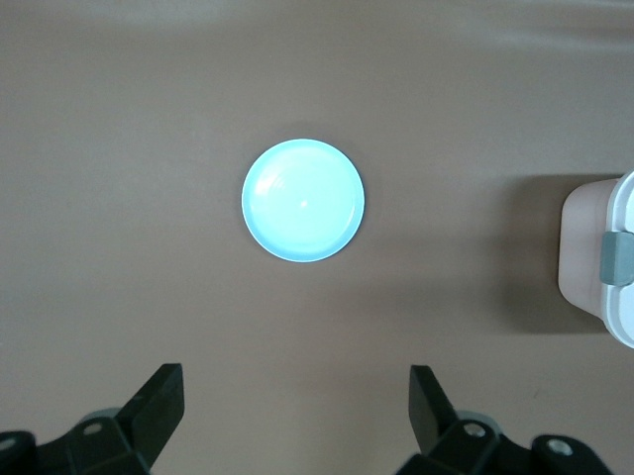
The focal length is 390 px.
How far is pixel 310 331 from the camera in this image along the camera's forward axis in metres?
0.621

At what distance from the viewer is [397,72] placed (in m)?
0.582

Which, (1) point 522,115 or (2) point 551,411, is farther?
(2) point 551,411

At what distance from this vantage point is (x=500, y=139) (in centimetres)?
59.3

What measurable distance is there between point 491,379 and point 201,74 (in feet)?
2.204

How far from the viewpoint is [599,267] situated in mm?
472

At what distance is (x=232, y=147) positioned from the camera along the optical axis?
0.591 metres

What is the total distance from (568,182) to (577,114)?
0.105m

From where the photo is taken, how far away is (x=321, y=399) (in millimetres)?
633

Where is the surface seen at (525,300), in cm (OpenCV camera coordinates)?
(33.3, 9.5, 61.9)

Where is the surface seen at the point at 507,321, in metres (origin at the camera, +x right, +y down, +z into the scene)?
(0.305, 0.129, 0.622)

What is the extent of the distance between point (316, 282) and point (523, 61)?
0.466 meters

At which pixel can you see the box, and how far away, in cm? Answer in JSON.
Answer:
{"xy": [604, 259], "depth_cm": 46.6}

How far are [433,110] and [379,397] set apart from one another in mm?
468

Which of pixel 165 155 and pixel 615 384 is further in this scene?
pixel 615 384

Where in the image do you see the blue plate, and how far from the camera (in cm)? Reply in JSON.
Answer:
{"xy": [304, 201], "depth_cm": 59.2}

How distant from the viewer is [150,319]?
0.617 metres

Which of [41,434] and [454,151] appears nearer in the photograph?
[454,151]

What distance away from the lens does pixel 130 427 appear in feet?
0.373
